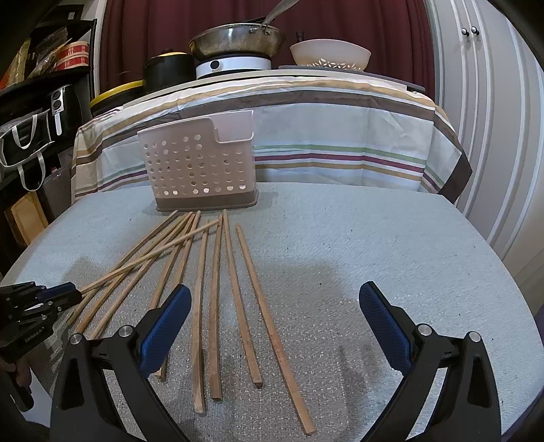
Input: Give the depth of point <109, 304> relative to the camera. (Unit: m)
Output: Depth: 0.165 m.
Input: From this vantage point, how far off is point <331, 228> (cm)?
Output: 26.8 cm or so.
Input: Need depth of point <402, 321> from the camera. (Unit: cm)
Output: Approximately 7.2 cm.
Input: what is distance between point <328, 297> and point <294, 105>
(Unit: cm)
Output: That's roughly 39.4 cm.
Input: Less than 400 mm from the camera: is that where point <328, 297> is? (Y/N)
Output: Y
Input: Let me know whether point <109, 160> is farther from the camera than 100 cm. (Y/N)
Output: N
